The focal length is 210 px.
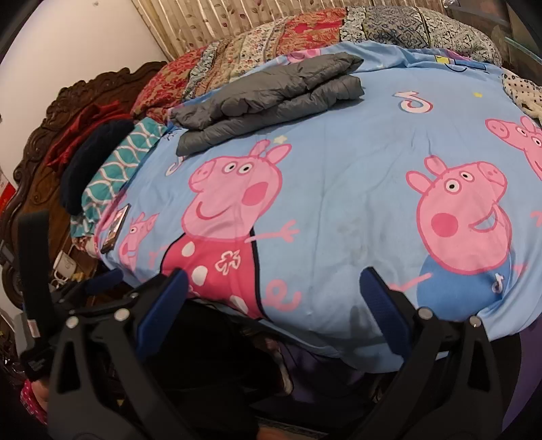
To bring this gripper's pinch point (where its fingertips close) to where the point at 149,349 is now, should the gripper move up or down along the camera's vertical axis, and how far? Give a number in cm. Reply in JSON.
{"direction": "down", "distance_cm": 1.8}

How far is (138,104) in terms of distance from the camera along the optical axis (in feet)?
2.529

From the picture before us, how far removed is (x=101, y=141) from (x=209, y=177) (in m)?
0.619

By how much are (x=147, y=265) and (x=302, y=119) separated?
0.411 m

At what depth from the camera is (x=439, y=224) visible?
6.46 inches

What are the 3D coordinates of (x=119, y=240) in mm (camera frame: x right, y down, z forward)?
(-395, 67, 426)

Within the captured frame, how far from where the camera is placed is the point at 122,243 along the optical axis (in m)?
0.409

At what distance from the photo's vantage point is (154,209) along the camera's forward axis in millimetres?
413

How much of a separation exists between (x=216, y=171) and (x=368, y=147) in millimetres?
277

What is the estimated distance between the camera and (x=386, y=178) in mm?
229

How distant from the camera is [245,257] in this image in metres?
0.237

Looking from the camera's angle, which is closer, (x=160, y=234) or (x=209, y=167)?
(x=160, y=234)

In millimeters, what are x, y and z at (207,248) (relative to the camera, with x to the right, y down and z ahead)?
(-89, 46, 271)

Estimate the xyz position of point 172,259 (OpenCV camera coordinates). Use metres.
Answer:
(-0.150, 0.067, 0.281)

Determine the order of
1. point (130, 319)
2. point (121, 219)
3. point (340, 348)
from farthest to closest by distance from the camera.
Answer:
point (121, 219) > point (340, 348) > point (130, 319)

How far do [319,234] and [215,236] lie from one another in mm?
141

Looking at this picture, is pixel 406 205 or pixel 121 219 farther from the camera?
pixel 121 219

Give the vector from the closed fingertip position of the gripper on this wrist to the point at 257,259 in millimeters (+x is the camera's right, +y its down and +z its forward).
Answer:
(-19, 14, 101)

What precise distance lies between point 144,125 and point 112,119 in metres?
0.181

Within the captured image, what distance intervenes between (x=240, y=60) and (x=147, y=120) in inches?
19.26

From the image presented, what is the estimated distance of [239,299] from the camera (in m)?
0.218

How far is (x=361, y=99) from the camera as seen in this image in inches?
14.55

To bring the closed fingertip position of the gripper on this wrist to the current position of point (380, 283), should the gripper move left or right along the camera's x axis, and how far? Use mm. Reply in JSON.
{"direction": "right", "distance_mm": 54}

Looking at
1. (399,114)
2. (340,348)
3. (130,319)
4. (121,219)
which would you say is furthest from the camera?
(121,219)

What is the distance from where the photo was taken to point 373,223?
202 mm

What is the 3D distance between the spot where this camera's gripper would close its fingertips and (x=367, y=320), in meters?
0.104

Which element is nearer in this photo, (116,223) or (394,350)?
(394,350)
